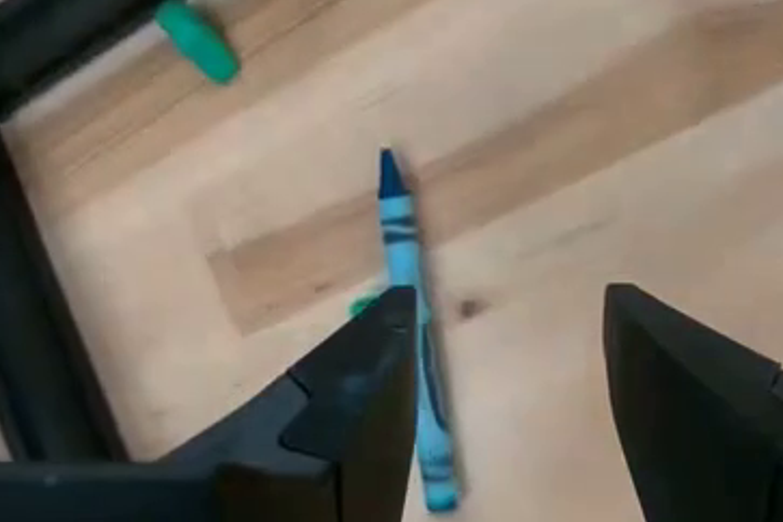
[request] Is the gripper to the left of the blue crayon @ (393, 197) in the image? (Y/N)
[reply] N.
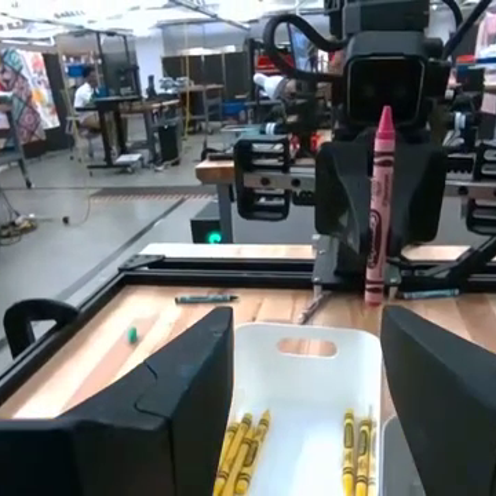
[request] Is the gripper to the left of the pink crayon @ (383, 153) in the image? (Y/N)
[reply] Y.
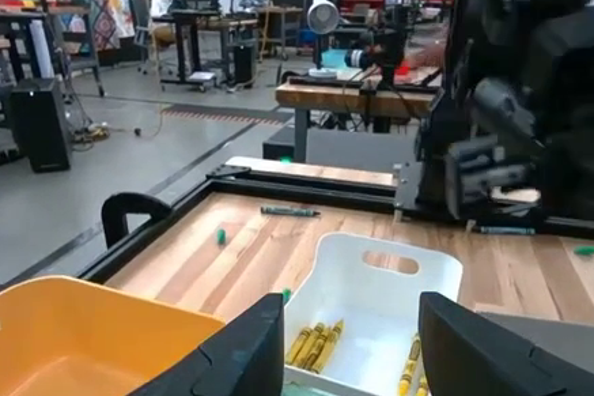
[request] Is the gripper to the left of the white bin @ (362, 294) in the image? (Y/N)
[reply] Y.
